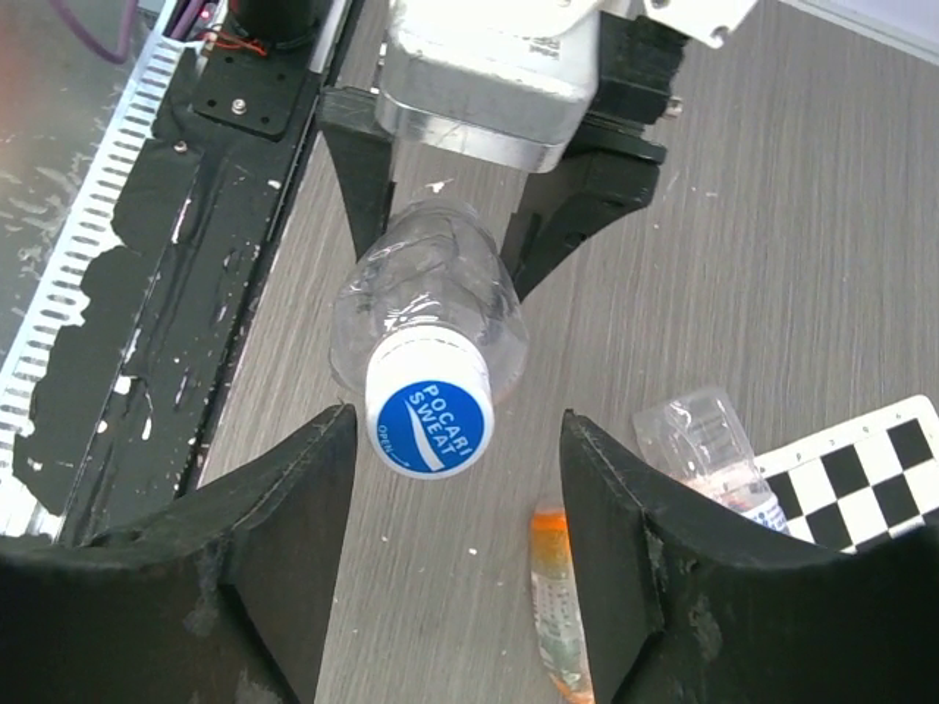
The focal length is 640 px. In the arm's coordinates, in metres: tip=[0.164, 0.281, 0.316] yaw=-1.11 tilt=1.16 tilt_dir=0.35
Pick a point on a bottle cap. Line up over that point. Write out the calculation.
Bottle cap: pixel (426, 382)
Where the gripper would land: (454, 425)
Gap right in the image ≈ -0.009 m
Gap up in the image ≈ 0.008 m
Image right, in the arm's axes = (cos(yaw), sin(yaw)) = (cos(-1.11), sin(-1.11)) = (0.445, -0.896)
Image up, in the arm's axes = (-sin(yaw), cos(yaw)) = (0.896, 0.445)
Move = gap right × image right + gap up × image up = -0.009 × (0.445, -0.896) + 0.008 × (0.896, 0.445) = (0.003, 0.012) m
Goal = tip + move = (0.164, 0.281) + (0.003, 0.012) = (0.167, 0.293) m
Length of the move = √(0.003² + 0.012²) = 0.012 m
Lined up to begin with (within 0.02 m)? 0.012 < 0.02, so yes
